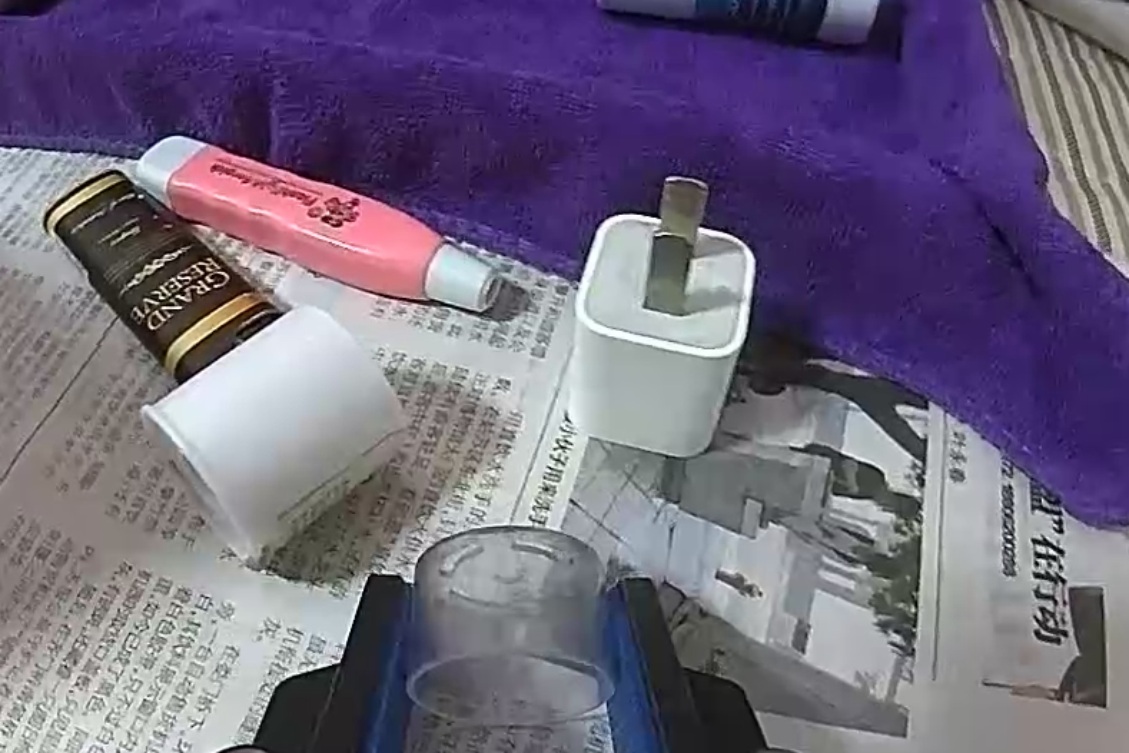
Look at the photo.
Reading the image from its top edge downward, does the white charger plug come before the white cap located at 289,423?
yes

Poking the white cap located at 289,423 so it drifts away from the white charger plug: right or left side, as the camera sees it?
right

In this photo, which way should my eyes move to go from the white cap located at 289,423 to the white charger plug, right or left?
right

